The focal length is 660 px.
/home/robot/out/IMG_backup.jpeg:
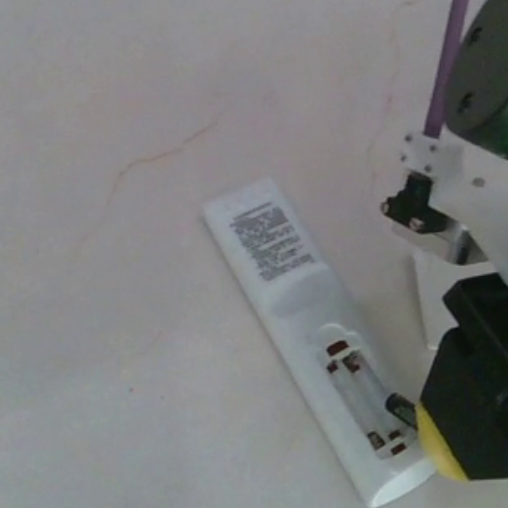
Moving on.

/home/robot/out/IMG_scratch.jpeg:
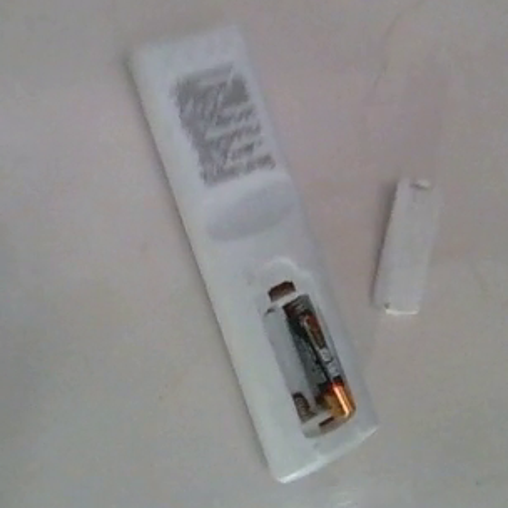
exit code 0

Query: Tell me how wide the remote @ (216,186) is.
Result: 0.048 meters.
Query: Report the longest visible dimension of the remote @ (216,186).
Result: 0.180 meters.
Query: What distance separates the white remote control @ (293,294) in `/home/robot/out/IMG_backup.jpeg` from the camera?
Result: 0.359 meters.
